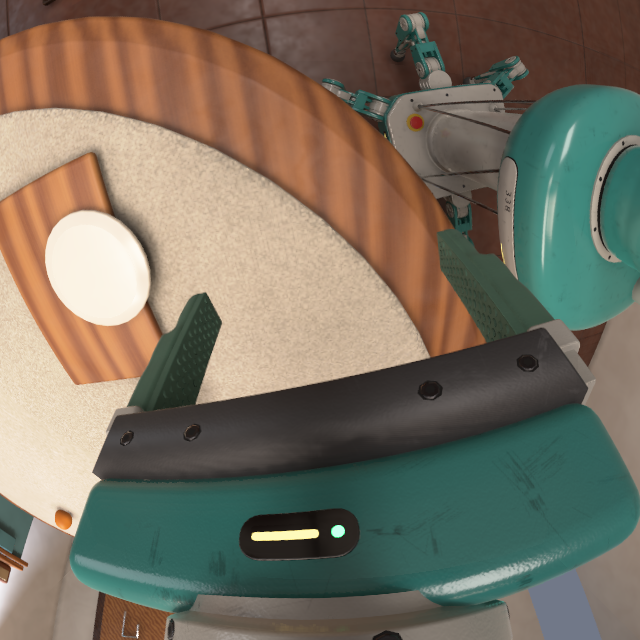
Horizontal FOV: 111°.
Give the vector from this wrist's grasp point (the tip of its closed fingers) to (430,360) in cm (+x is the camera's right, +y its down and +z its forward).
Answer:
(2.2, 2.7, -8.7)

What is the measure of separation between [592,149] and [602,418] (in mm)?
2330

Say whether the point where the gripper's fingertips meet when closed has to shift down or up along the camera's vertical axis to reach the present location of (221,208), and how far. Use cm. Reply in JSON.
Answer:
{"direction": "up", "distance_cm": 9.6}

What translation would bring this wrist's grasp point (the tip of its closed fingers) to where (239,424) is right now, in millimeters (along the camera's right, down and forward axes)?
(-18, 41, -87)

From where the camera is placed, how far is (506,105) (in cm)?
89.0

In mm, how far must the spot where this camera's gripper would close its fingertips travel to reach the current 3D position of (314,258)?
215

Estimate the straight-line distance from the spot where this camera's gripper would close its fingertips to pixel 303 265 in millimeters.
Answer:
218

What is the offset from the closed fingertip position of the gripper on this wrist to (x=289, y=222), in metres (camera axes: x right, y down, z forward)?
(-0.033, -0.083, 0.184)

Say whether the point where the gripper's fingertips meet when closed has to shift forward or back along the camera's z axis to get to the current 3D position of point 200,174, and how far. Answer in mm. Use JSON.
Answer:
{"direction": "forward", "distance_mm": 144}

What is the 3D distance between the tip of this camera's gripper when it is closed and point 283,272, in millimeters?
222

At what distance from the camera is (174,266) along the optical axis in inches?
13.67

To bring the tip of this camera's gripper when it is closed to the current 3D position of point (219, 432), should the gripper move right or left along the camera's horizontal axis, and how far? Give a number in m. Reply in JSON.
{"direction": "left", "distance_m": 0.022}

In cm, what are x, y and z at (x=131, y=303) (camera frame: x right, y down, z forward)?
(-21.8, -1.9, 33.9)

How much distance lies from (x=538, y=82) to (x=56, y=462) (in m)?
1.94

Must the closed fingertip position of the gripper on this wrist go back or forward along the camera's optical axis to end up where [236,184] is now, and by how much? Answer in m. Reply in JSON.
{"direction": "forward", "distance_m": 0.155}

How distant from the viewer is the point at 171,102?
25.9cm

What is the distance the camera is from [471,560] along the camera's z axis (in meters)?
0.03

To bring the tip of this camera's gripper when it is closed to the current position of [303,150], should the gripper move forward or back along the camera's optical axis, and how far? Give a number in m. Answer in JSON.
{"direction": "forward", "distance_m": 0.154}

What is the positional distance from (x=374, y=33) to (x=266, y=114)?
2.852 ft

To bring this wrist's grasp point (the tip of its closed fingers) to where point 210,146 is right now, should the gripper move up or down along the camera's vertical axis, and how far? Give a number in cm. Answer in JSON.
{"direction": "up", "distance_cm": 15.7}
